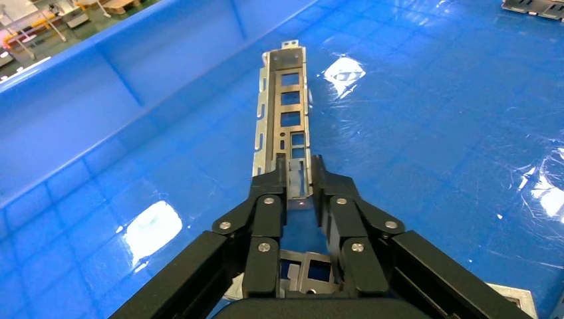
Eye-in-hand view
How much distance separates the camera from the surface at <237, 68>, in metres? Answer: 0.279
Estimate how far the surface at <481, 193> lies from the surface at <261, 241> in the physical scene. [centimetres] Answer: 13.7
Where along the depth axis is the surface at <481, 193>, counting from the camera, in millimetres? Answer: 162
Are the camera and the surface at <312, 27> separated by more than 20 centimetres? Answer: yes
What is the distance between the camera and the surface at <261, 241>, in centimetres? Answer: 9.6
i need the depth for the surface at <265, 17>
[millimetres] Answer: 301
